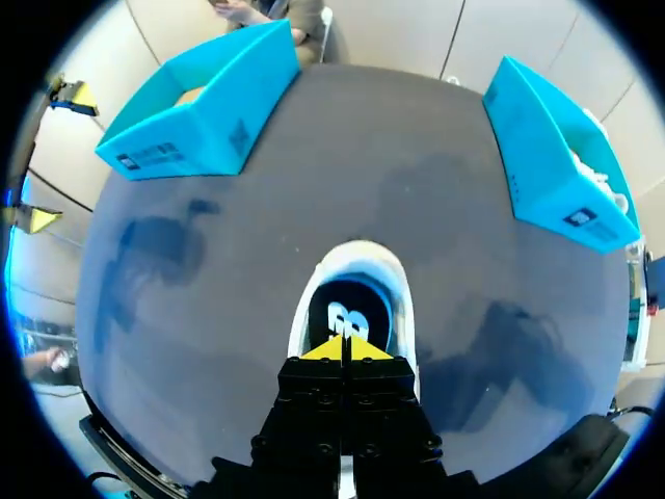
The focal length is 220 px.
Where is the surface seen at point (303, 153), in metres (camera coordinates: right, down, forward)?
(-0.061, -0.143, 0.279)

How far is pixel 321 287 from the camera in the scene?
0.137 meters

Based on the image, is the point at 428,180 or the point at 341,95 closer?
the point at 428,180

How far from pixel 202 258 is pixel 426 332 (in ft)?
0.963

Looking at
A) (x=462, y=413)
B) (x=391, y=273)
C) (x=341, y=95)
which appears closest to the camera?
(x=391, y=273)

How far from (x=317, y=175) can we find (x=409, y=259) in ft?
0.515

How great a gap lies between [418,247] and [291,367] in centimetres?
20.4

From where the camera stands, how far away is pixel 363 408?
0.062 metres

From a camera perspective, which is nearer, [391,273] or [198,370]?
[391,273]

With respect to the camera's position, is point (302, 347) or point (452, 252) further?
point (452, 252)

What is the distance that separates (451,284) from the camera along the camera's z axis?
23.4 centimetres

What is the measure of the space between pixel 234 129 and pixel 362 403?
309 millimetres

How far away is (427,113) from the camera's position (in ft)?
0.986

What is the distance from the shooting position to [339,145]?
0.924 feet

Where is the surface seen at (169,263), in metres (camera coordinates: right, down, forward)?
(-0.261, 0.012, 0.245)

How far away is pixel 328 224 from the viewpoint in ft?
0.830

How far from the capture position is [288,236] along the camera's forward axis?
250 mm

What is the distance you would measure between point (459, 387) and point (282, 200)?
1.054 ft

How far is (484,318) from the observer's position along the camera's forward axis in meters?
0.223

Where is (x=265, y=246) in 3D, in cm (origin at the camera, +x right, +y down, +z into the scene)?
(-9.7, -1.0, 24.7)

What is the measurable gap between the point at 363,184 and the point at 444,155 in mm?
137

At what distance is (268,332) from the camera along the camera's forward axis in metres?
0.224

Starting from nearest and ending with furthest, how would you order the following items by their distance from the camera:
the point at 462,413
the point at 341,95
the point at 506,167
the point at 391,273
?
the point at 391,273
the point at 462,413
the point at 506,167
the point at 341,95
